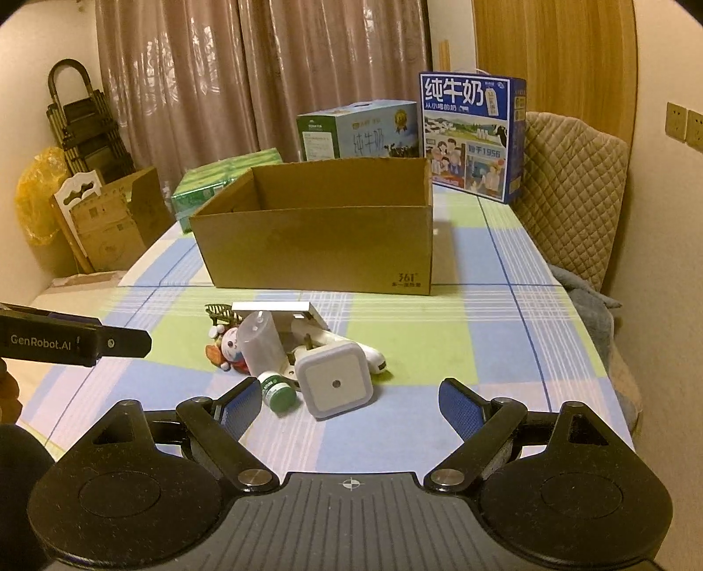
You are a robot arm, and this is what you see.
How far is the surface at 98,262 to the surface at 516,322? The distance is about 161.6 centimeters.
Which is farther from the spot the photo was taken from, the surface at 444,165 or the surface at 516,322? The surface at 444,165 is deeper.
Find the real distance, not the image one, between the surface at 337,99 and the surface at 432,42. roughly 52.8 centimeters
